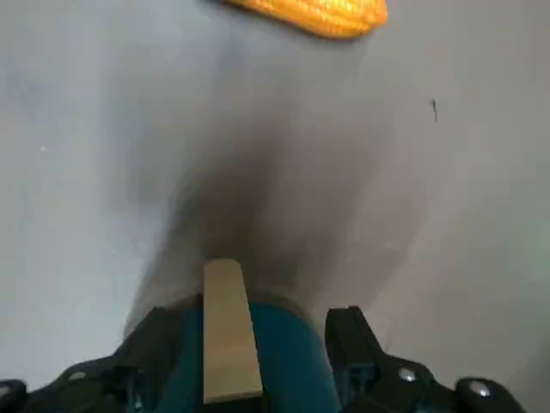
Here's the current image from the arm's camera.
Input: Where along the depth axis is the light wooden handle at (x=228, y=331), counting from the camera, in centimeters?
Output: approx. 23 centimeters
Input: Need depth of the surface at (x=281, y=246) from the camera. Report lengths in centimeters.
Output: approx. 32 centimeters
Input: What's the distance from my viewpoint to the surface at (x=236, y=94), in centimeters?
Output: approx. 25 centimeters
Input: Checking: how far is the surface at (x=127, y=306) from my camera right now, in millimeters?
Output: approx. 314 millimeters
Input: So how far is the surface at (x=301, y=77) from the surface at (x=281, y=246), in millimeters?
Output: approx. 151 millimeters
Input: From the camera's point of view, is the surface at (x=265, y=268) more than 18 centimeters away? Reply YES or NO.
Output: YES
